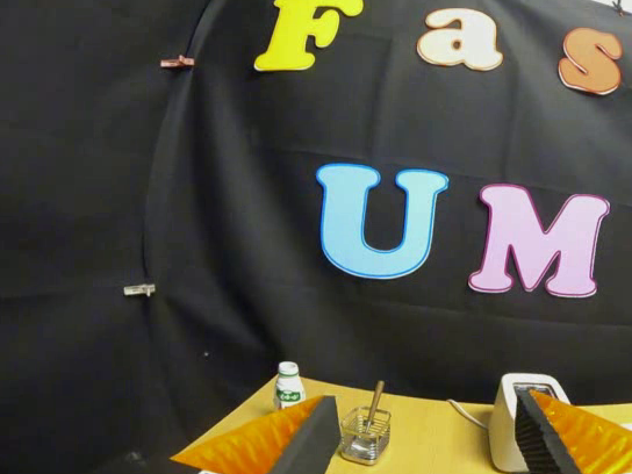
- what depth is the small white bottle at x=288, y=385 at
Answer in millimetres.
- 661 millimetres.
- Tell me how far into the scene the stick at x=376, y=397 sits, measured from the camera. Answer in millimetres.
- 667 millimetres.
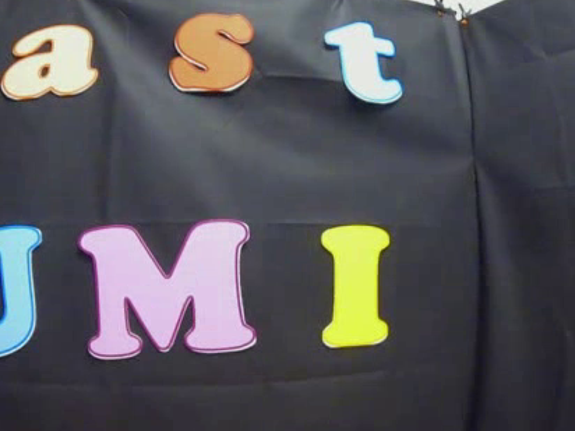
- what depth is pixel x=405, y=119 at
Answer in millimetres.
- 1194 millimetres.
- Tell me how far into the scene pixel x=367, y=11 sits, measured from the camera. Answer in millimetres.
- 1301 millimetres.
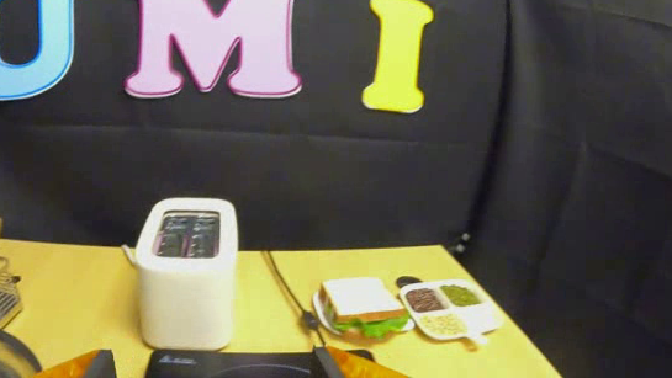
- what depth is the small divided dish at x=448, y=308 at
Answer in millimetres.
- 612 millimetres.
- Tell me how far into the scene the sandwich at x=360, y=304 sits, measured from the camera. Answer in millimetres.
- 568 millimetres.
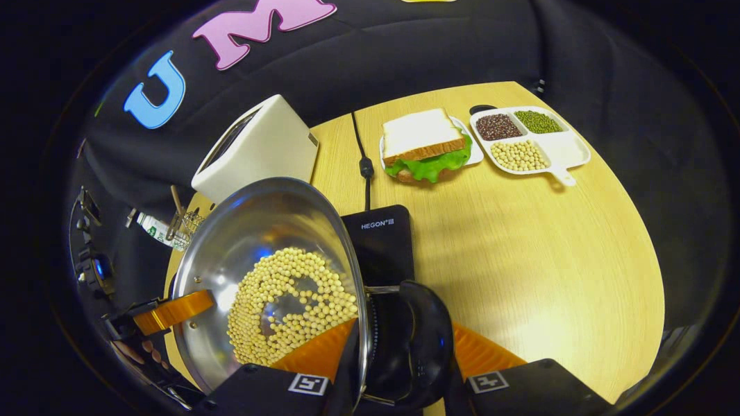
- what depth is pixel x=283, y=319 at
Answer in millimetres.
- 179 millimetres.
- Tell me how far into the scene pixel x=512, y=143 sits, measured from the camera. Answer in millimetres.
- 234 millimetres.
